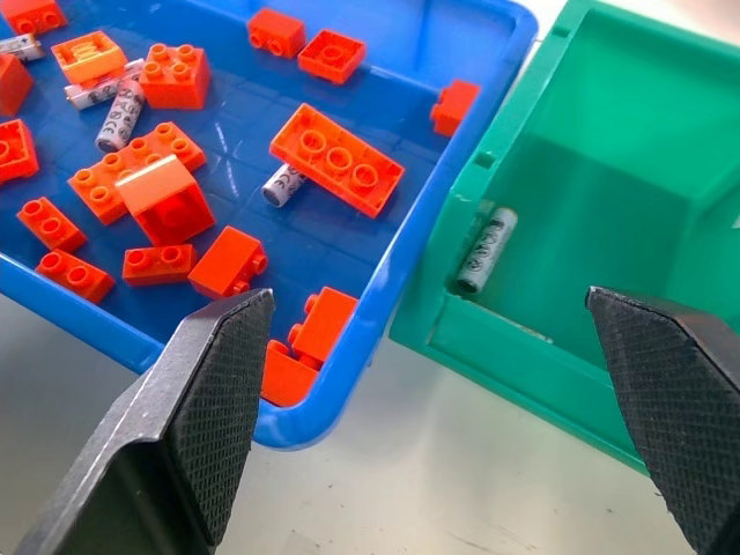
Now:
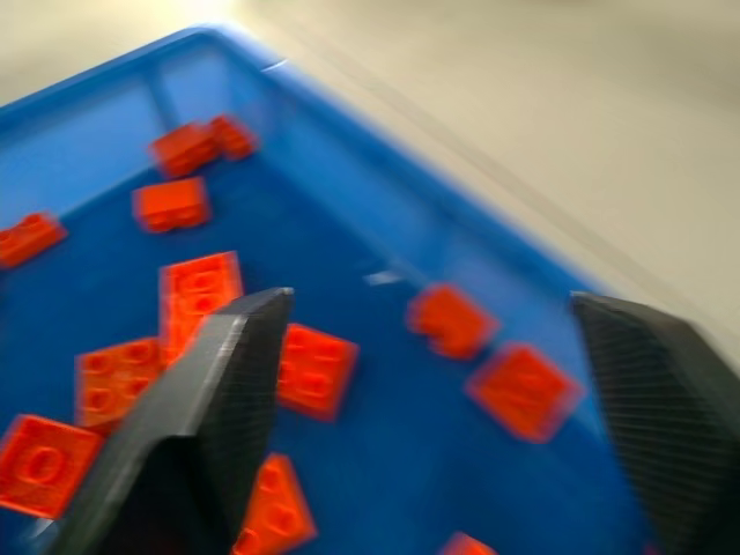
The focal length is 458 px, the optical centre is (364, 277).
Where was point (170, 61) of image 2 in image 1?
out of view
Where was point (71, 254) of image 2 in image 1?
out of view
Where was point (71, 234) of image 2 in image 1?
out of view
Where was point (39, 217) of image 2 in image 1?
out of view
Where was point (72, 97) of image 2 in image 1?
out of view
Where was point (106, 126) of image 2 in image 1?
out of view
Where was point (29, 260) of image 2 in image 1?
out of view
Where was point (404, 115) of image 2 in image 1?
out of view
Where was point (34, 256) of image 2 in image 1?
out of view
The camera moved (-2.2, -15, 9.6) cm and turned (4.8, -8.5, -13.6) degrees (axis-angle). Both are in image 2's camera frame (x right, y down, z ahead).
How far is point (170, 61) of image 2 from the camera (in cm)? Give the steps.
Match in image 1: out of view, so can't triangulate
Depth ≈ 24.5 cm
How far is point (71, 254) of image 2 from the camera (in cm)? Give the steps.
Match in image 1: out of view, so can't triangulate
Depth ≈ 22.9 cm
